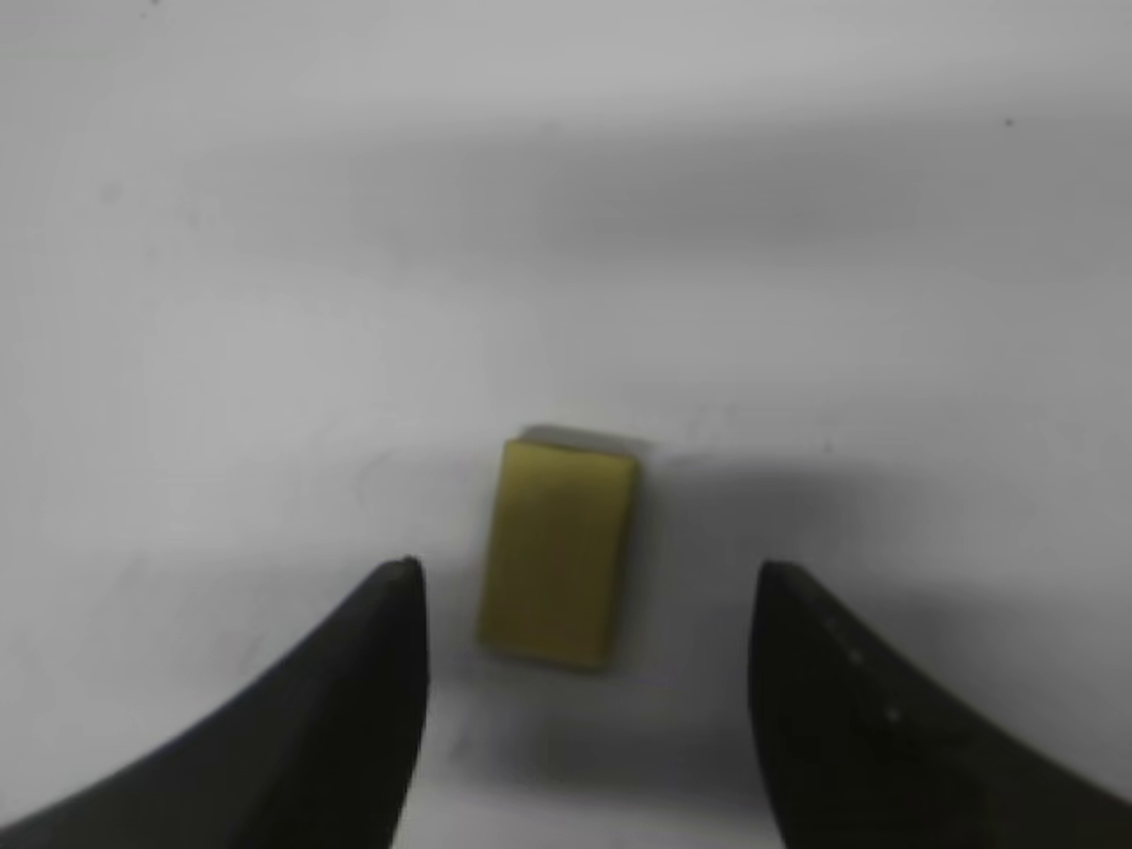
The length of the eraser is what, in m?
0.037 m
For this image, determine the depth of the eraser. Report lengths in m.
0.134 m
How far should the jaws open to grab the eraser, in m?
0.022 m
